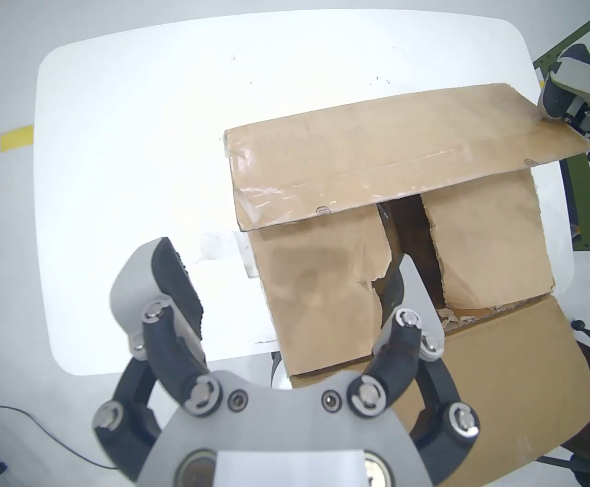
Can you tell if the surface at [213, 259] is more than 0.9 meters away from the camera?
no
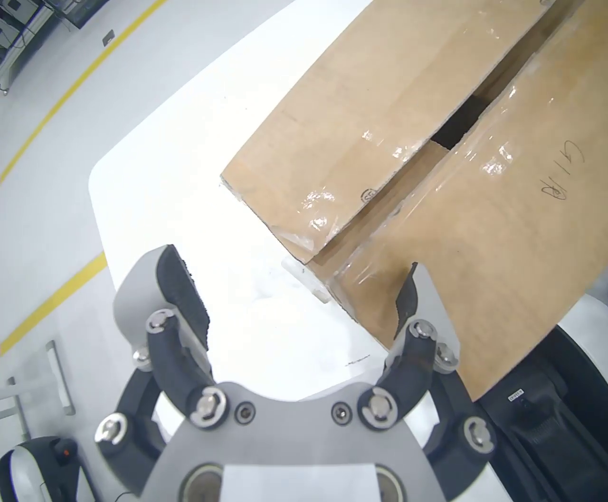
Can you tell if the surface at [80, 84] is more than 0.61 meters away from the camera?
yes
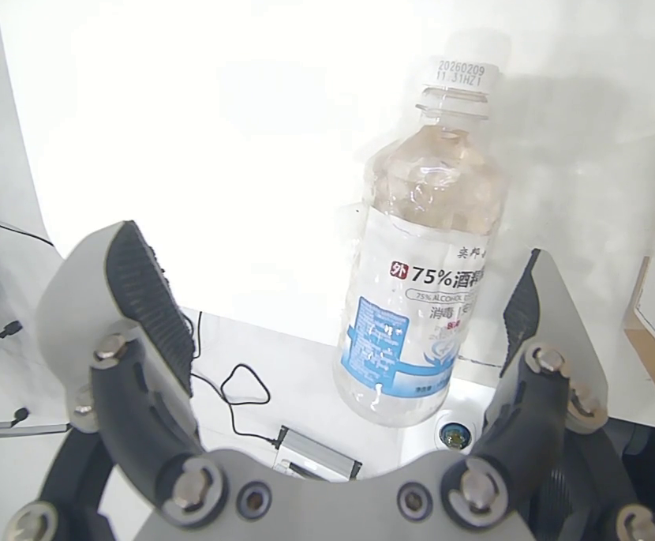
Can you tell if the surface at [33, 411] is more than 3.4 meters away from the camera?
no
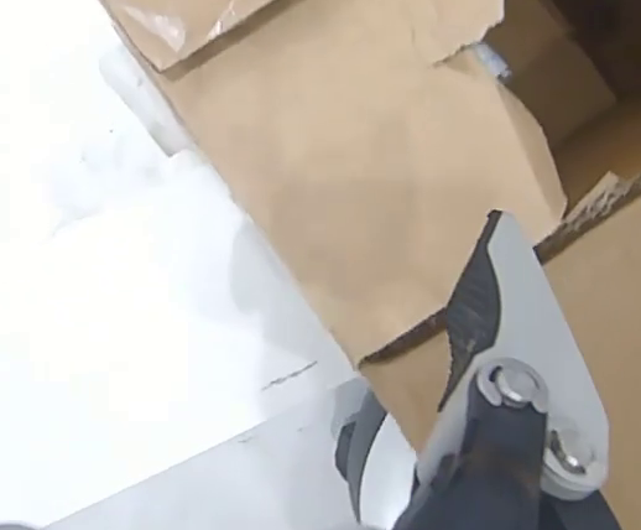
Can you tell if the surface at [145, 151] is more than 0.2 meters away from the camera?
yes
